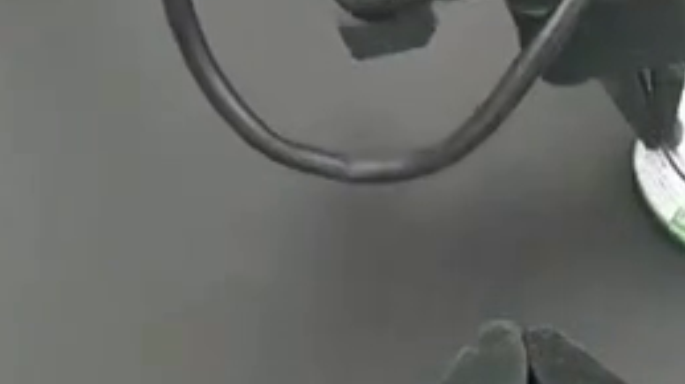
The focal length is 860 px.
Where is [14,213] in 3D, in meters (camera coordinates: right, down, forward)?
(-0.111, 0.008, 0.310)

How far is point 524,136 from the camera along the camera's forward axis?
1.123ft

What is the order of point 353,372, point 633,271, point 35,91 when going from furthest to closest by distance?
point 35,91, point 633,271, point 353,372

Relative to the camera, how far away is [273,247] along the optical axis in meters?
0.306

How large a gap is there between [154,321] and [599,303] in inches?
5.99

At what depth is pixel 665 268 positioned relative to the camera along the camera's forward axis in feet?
1.011

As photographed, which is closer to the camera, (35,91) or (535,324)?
(535,324)

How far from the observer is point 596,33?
24.1cm

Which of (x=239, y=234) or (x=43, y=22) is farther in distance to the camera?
(x=43, y=22)

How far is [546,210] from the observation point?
321 mm

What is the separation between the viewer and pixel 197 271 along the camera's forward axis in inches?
11.78

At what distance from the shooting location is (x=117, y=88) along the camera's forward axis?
1.135 ft

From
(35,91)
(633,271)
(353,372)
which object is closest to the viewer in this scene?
(353,372)

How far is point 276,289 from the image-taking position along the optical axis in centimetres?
29.6

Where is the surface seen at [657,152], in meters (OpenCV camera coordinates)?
(0.117, -0.015, 0.308)

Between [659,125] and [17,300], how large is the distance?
0.733ft

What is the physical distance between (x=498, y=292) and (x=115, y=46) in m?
0.183

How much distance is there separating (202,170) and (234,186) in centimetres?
1.4

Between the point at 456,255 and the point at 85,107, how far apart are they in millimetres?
151

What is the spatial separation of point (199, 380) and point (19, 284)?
0.226 ft

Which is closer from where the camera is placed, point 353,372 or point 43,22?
point 353,372

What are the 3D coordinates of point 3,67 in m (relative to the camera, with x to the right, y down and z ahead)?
(-0.129, -0.048, 0.349)

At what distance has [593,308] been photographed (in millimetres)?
297
